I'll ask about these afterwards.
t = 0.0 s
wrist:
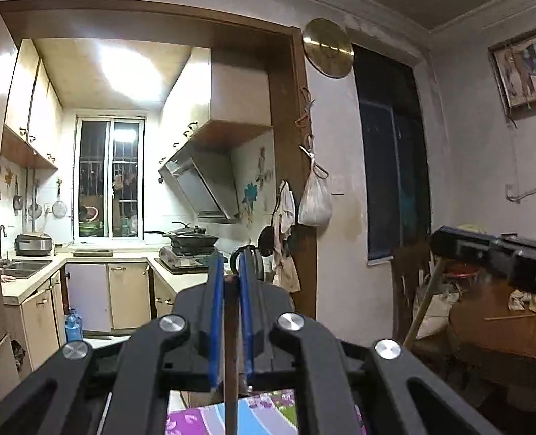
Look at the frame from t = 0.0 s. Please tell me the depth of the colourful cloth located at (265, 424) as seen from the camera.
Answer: 0.57 m.
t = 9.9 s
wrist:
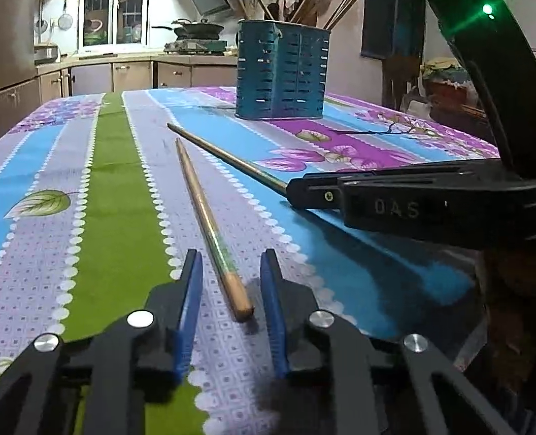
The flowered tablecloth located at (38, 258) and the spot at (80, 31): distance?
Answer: 3.56 m.
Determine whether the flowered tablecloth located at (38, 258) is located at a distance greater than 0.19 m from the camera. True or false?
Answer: False.
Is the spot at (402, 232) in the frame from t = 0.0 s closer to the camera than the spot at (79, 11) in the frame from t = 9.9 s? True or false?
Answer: True.
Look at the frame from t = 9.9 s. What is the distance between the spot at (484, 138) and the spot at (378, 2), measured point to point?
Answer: 1.27 m.
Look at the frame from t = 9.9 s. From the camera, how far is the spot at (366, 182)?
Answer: 0.12 m.
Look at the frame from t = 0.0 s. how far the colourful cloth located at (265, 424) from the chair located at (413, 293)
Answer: 1.47 m.
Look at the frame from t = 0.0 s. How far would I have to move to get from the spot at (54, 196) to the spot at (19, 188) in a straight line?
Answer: 0.42 m.
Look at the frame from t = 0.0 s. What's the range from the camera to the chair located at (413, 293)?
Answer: 1.74 m.
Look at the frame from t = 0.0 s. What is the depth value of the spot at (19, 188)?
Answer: 2.27 m.
